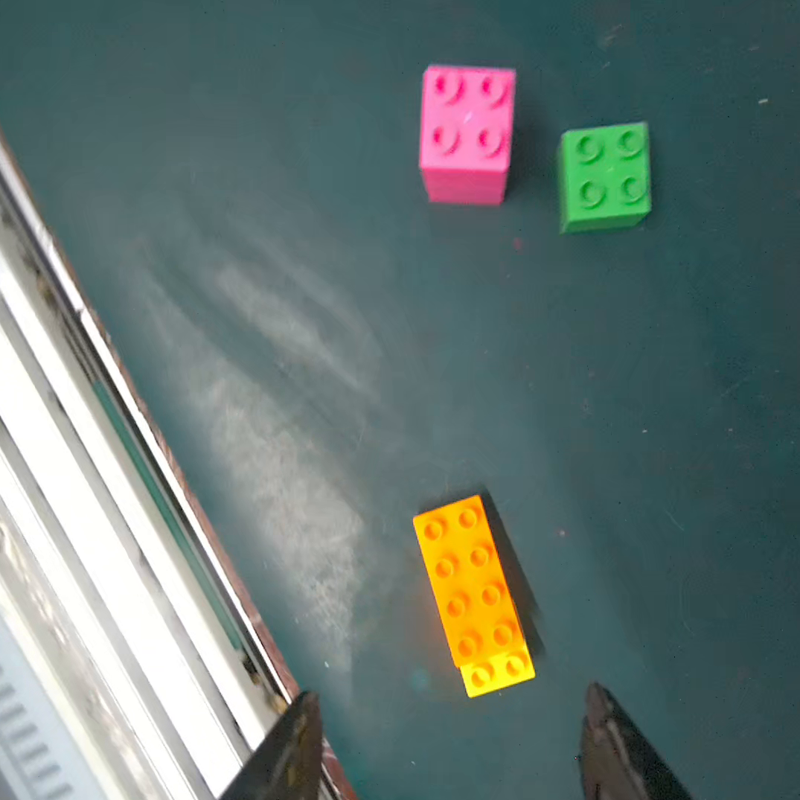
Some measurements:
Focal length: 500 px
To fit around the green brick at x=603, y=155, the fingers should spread 3.6 centimetres.
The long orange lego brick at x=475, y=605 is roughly 3.2 centimetres across.
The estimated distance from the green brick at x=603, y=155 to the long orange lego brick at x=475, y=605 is 18.1 centimetres.
